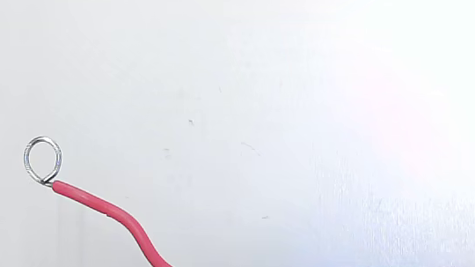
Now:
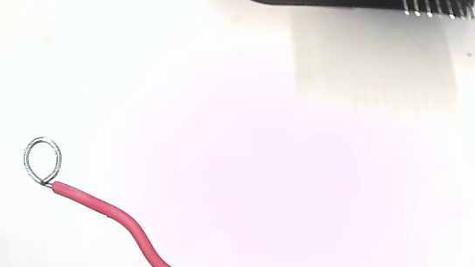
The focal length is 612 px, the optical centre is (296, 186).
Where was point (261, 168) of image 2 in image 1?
out of view
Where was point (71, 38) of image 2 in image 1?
out of view
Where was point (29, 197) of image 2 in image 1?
[437, 237]
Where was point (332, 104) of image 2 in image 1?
out of view
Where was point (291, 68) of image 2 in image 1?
out of view
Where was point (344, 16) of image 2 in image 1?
out of view
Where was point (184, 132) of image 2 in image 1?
out of view
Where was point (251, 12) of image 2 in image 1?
out of view
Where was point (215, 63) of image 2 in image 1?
out of view
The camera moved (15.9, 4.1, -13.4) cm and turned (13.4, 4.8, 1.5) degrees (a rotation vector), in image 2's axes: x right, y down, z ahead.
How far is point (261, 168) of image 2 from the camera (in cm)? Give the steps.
Match in image 1: out of view, so can't triangulate
Estimated depth ~ 29.6 cm
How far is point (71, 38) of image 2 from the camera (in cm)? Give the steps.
Match in image 1: out of view, so can't triangulate
Estimated depth ~ 32.7 cm
